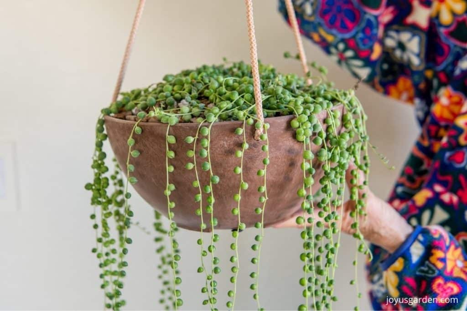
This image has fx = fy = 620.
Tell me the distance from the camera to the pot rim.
64.3 cm.
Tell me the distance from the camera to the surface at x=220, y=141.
64.7 cm.
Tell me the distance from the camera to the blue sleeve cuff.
86.2 cm.
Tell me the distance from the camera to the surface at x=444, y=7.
91.2 cm.
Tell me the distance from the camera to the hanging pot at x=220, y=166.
65.7 cm.
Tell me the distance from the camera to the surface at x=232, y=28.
108.6 cm.
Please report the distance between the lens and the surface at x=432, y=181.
91.3 cm.
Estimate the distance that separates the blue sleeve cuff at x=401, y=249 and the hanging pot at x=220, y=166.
34.2 cm.
